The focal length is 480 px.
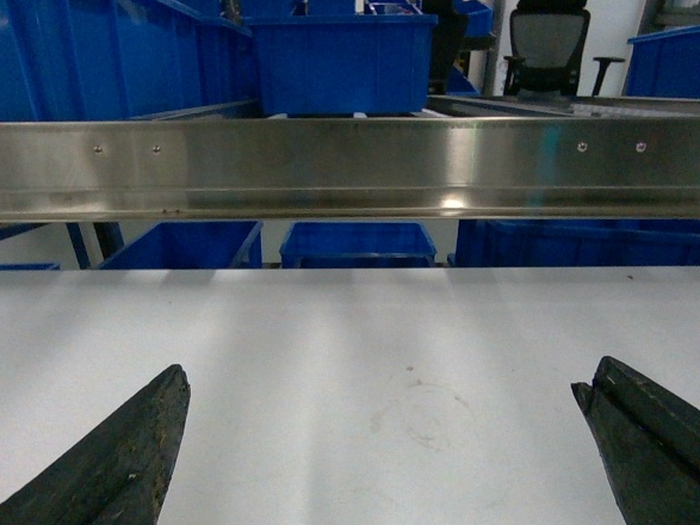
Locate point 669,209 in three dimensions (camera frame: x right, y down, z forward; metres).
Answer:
(0.326, -0.054, 0.493)

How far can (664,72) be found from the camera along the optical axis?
3.793 feet

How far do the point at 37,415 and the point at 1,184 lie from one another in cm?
24.1

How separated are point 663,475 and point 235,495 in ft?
0.928

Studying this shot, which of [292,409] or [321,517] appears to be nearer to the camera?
[321,517]

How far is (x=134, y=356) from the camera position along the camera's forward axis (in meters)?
0.432

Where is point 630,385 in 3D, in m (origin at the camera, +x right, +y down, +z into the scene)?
(0.052, 0.023, 0.089)

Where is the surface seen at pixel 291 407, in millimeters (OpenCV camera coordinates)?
(-45, 113, 375)

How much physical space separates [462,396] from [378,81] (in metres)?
0.707

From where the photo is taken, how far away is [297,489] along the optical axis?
0.310m

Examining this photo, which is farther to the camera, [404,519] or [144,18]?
[144,18]

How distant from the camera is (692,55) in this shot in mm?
1071

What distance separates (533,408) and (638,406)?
31.3 centimetres

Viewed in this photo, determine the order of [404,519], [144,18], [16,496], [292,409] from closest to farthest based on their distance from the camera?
[16,496] → [404,519] → [292,409] → [144,18]

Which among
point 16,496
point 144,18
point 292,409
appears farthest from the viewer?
point 144,18

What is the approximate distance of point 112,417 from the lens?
8.1cm

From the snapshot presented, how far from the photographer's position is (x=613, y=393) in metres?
0.095

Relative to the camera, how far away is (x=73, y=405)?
0.380 m

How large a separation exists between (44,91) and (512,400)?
501 millimetres

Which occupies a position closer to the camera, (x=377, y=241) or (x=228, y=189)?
(x=228, y=189)

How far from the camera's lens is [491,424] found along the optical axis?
359 mm

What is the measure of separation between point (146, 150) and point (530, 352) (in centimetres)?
40.3

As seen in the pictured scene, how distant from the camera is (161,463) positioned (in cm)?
8.6
